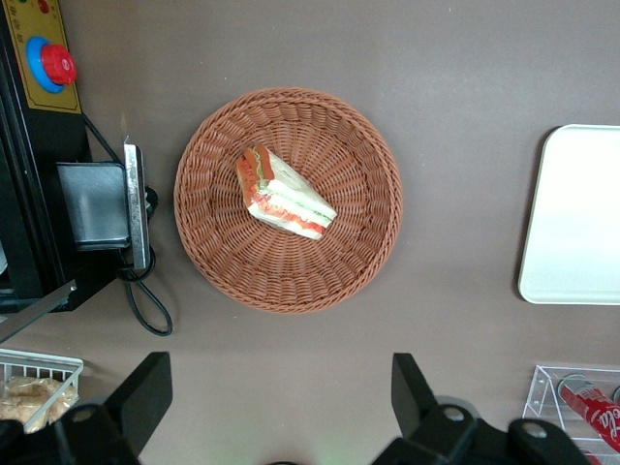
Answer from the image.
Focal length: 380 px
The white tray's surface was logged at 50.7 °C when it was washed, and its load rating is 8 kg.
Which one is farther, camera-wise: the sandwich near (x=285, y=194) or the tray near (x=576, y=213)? The tray
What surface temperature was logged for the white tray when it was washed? The white tray's surface was logged at 50.7 °C.
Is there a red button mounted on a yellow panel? Yes, a red button with a blue ring sits on a yellow panel.
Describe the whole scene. A round woven basket holding a wedge-shaped sandwich sits on a grey surface. A black machine with a yellow panel is at the upper left, a white tray is at the right, and containers holding a bagged item and red cans are in the lower corners. Black gripper parts show along the bottom edge.
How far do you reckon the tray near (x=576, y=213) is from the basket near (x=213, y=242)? Roughly 527 millimetres
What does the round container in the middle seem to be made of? Woven wicker
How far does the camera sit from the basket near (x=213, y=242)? Roughly 524 millimetres
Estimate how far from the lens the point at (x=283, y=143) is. Roughly 499 millimetres
